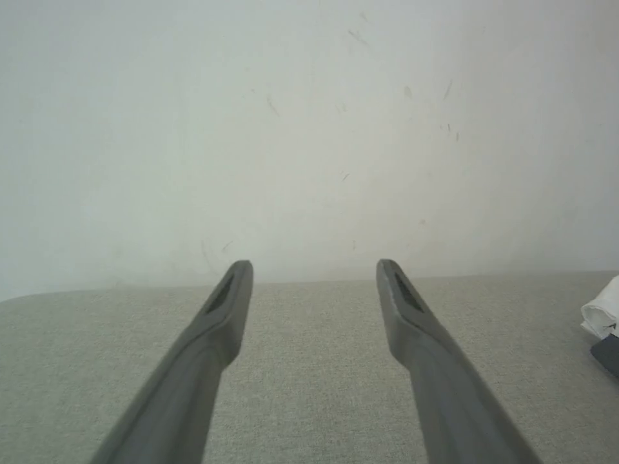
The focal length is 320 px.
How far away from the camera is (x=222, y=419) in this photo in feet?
0.829

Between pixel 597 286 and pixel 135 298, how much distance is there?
2.108ft

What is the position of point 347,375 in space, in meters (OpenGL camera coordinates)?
(0.034, -0.131, -0.289)

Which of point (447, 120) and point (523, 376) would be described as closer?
point (523, 376)

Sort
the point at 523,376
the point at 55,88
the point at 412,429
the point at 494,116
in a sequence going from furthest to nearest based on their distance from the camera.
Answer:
the point at 494,116 > the point at 55,88 > the point at 523,376 > the point at 412,429

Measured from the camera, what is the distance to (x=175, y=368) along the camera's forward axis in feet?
0.213

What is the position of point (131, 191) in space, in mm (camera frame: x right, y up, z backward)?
(-273, 62, -492)

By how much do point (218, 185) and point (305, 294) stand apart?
0.224m

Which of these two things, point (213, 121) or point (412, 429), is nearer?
point (412, 429)

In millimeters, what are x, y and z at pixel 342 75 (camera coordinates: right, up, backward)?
(45, 220, -434)

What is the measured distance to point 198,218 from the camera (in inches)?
20.61

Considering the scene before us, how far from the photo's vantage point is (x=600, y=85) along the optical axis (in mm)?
469

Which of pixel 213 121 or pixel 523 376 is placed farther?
pixel 213 121

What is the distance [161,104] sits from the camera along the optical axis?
1.425ft

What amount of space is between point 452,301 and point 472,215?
9.85 inches

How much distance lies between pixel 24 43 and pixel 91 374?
40.9 cm

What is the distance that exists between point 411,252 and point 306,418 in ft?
1.339

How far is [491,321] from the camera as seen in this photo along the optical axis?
1.160ft

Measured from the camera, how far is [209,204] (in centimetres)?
51.4

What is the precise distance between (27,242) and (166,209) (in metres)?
0.237

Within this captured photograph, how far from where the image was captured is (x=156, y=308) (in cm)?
39.3

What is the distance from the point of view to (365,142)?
0.485 m

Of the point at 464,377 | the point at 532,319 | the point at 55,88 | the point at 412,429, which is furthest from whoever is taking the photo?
the point at 55,88
